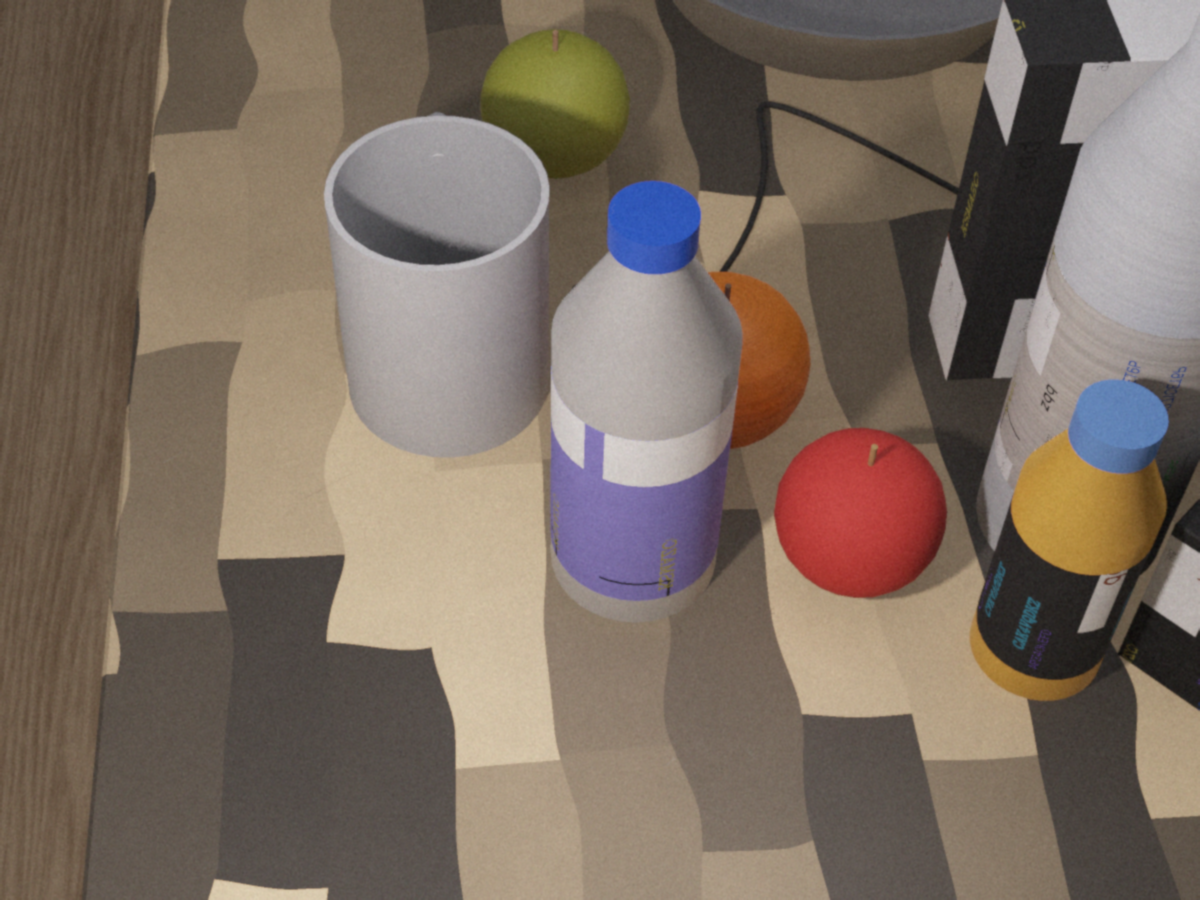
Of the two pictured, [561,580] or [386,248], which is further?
[386,248]

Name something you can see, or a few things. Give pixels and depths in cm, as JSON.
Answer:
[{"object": "bottle", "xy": [1073, 545], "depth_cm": 62.8}]

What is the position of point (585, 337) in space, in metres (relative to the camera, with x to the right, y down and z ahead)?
(-0.005, -0.038, 0.619)

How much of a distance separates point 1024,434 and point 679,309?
0.536 ft

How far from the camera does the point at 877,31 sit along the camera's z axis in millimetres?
946

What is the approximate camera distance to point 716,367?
0.623m

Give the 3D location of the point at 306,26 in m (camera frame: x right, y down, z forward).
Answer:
(-0.150, -0.217, 0.945)

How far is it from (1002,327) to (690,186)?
0.177 m

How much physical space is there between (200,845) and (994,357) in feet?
1.264

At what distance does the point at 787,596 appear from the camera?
2.394 ft

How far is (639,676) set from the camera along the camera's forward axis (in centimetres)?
70.5

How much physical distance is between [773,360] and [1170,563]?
6.70 inches

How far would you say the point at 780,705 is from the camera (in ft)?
2.291

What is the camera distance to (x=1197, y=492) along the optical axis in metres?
0.767

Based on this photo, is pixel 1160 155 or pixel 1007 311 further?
pixel 1007 311

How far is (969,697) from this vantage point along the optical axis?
2.304 feet

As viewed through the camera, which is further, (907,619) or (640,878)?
(907,619)

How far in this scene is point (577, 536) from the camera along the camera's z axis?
691 millimetres
